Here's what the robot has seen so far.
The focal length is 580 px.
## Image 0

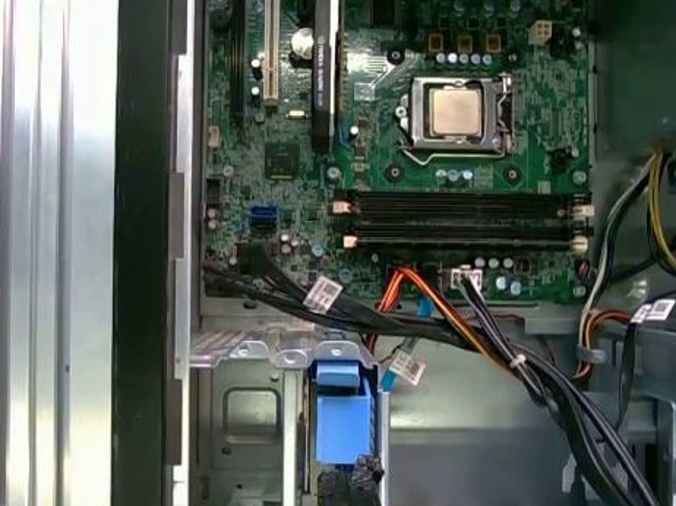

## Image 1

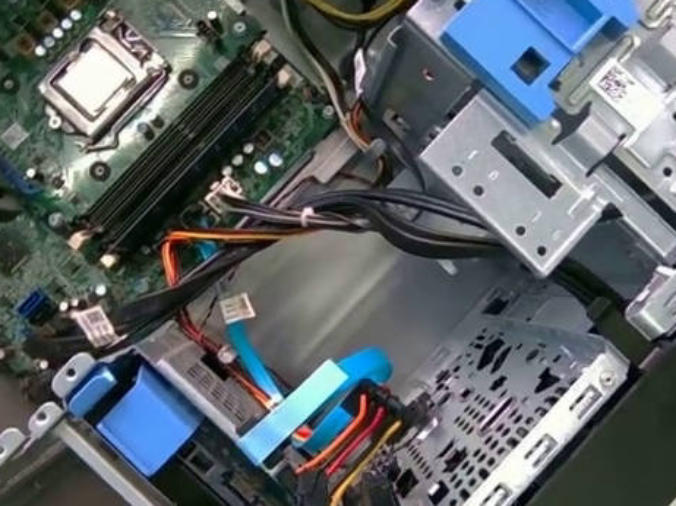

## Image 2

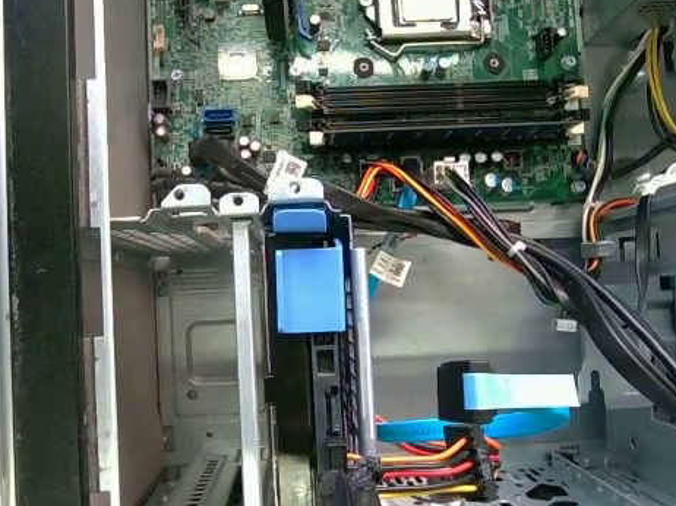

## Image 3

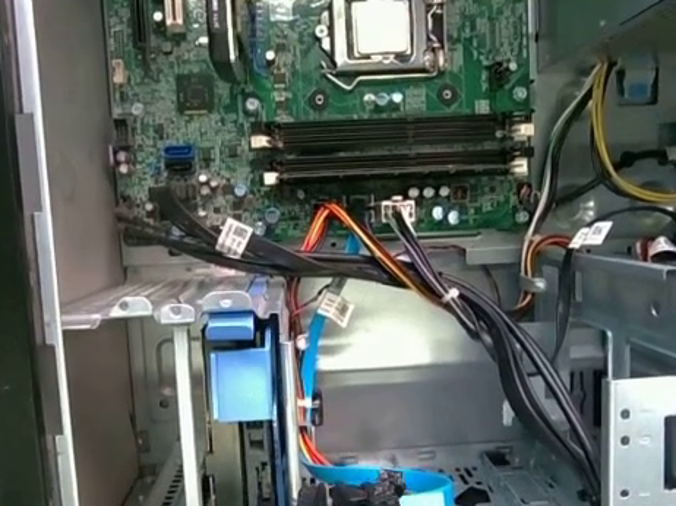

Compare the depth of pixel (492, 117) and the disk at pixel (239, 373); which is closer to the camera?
The disk at pixel (239, 373)
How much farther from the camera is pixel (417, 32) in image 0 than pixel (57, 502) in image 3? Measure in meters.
0.180 m
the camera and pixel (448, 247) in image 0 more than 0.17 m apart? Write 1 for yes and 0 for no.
1
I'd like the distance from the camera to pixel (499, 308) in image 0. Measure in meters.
0.381 m
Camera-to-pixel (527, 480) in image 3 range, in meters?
0.346 m
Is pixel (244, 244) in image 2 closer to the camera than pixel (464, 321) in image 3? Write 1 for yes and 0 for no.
1
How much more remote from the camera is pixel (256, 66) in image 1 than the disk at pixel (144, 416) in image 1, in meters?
0.143 m
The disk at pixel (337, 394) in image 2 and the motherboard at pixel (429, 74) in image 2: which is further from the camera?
The motherboard
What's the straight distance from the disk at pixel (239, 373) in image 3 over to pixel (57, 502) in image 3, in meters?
0.075 m
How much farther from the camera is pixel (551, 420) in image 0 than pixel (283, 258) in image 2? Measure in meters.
0.206 m
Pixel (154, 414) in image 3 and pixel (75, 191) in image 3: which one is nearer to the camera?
Pixel (75, 191) in image 3
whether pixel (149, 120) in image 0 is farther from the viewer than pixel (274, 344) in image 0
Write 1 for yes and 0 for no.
0
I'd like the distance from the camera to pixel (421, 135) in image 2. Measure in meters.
0.308 m
